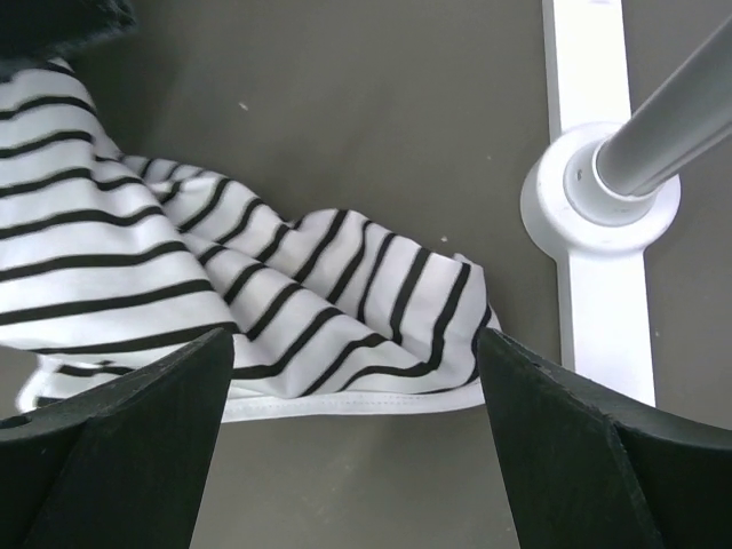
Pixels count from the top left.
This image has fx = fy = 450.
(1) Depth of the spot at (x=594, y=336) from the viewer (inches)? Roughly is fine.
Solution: 7 inches.
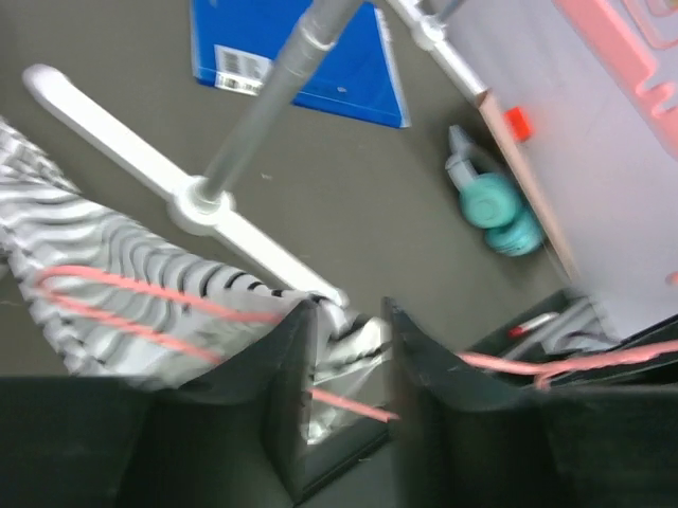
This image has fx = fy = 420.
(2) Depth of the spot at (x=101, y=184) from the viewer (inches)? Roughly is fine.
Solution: 16 inches.
